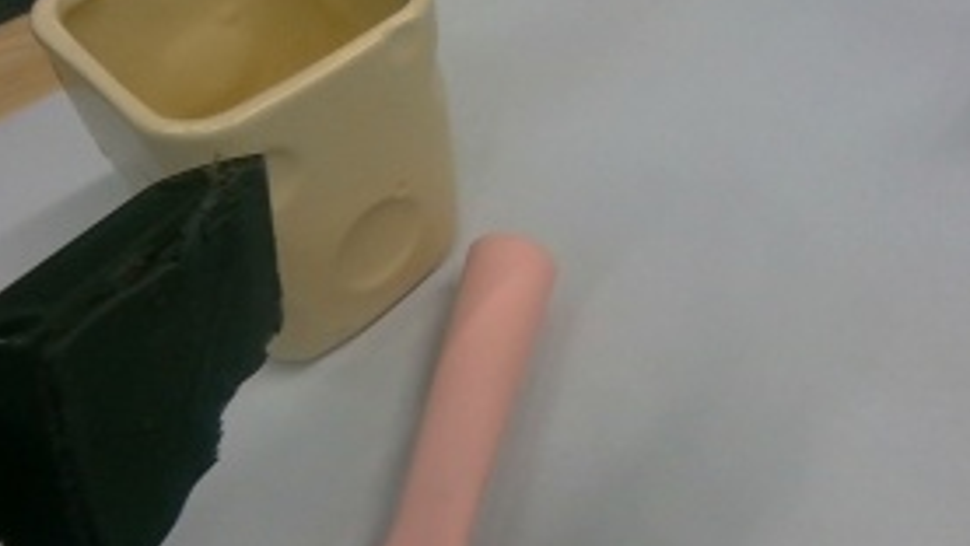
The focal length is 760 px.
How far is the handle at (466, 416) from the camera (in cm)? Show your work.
Real span ≈ 2.3 cm
Edges: (430, 404), (506, 430)
Span in pixels = sqrt((506 - 430)^2 + (430 - 404)^2) = 80 px
Depth = focal length * real span / span in pixels = 760 * 2.3 / 80 = 21.8 cm
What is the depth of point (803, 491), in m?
0.222
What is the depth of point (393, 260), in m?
0.237
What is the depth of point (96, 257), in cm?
6.7
